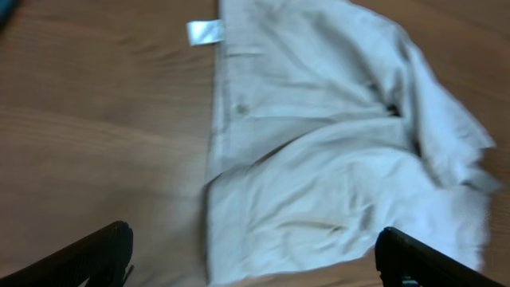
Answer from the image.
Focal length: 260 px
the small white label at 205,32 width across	48 millimeters
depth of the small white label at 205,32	374 millimeters
